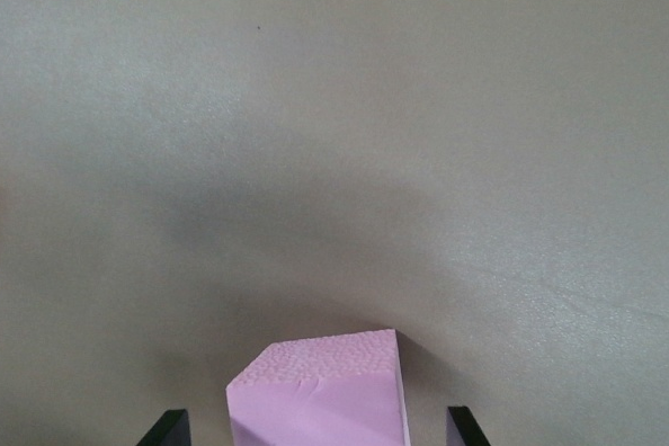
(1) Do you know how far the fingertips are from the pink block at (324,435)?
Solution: 2.3 cm
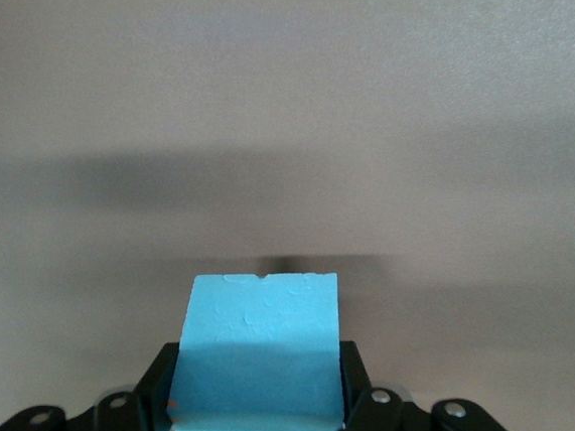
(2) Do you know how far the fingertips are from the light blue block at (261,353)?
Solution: 2.7 cm
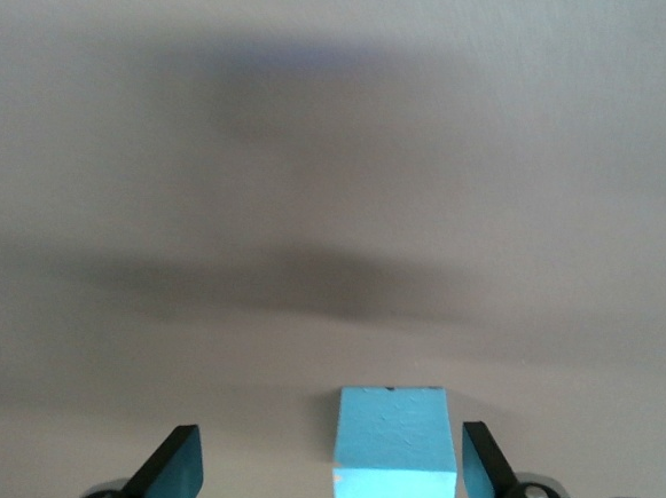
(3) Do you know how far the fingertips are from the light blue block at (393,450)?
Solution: 8.3 cm
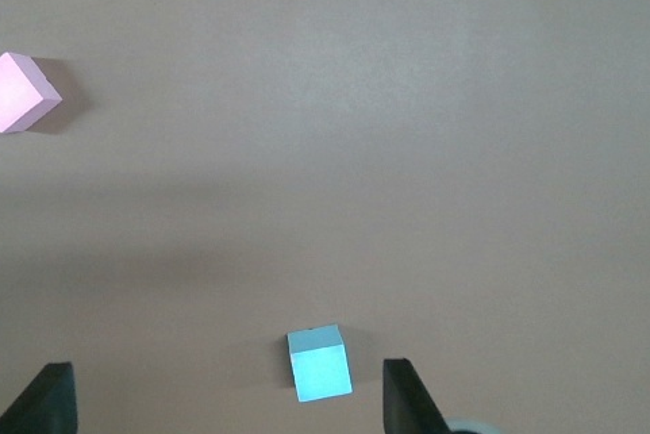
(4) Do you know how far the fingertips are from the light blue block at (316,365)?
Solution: 44.8 cm
